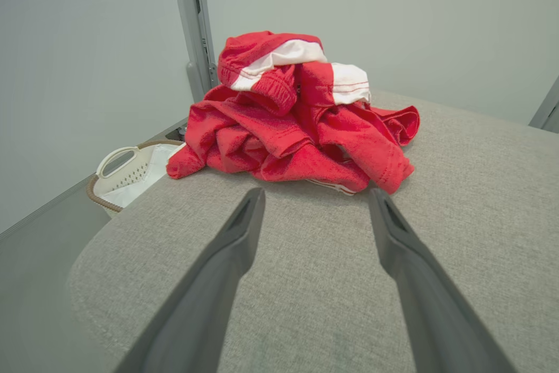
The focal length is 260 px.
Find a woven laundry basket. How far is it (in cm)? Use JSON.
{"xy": [128, 174], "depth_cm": 62.8}
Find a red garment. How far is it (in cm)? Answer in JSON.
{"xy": [285, 125], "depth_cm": 22.8}
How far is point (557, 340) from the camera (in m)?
0.16
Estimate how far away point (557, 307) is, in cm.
17.4
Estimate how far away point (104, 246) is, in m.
0.20
